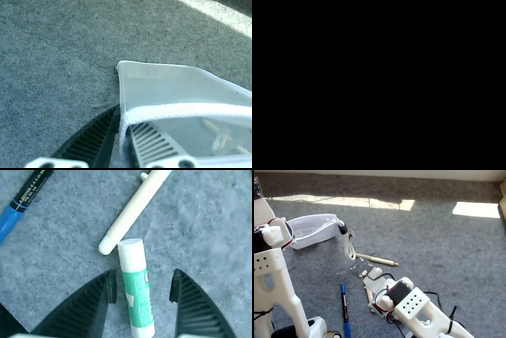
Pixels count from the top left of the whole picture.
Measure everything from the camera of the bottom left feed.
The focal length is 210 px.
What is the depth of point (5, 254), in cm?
17.3
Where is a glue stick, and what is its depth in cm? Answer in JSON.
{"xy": [136, 292], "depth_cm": 16.0}
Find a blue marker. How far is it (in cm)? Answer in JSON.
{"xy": [29, 185], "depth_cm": 15.0}
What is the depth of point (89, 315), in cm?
9.1
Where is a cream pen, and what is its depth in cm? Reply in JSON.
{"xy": [150, 185], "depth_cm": 15.2}
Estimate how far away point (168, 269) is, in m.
0.176
